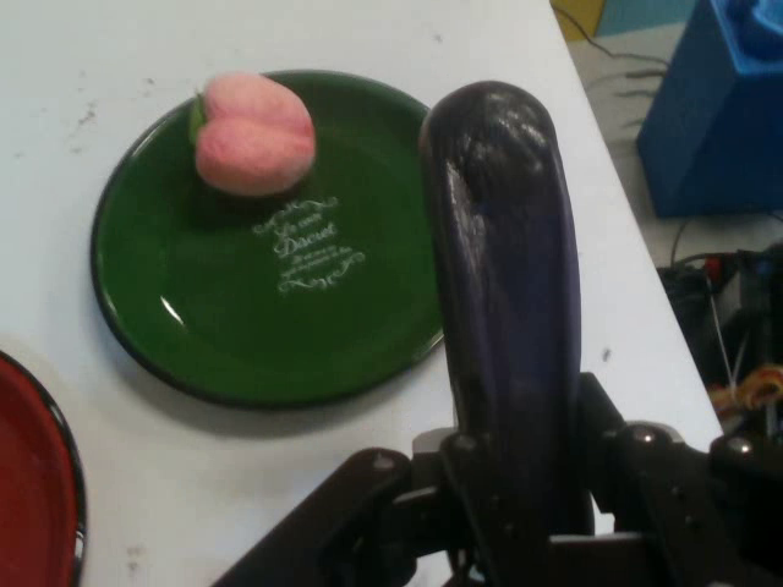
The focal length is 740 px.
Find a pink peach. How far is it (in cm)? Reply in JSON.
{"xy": [255, 133], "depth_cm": 41.8}
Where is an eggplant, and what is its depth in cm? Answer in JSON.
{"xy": [504, 280], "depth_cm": 17.4}
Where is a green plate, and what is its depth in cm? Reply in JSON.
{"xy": [262, 330], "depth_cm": 40.8}
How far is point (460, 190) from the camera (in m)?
0.176
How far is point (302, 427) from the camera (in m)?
0.387
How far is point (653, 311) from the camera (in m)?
0.422
